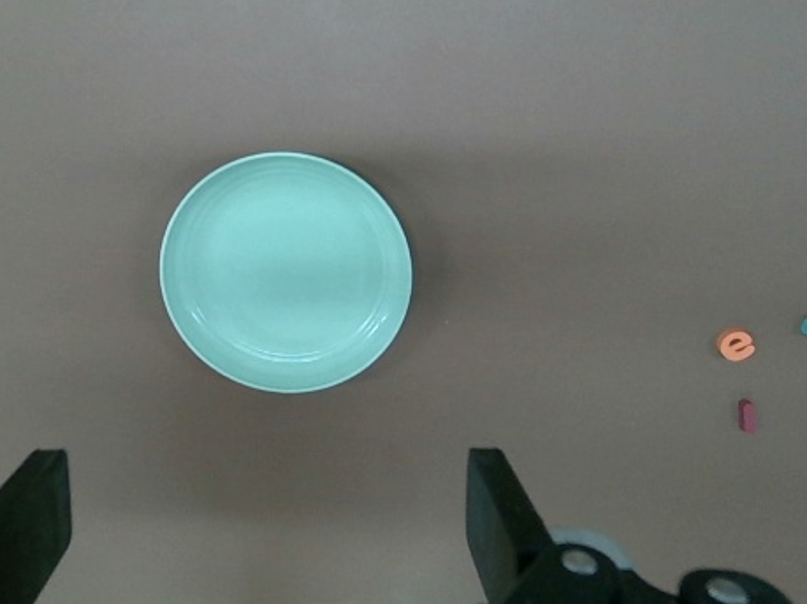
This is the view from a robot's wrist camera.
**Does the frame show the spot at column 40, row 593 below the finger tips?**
Yes.

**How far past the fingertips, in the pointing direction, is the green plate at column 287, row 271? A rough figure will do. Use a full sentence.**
Only counting the approach direction, the green plate at column 287, row 271 is forward of the fingertip plane by 384 mm.

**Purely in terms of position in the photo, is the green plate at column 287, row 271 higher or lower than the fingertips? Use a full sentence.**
In the photo, the green plate at column 287, row 271 appears higher than the fingertips.

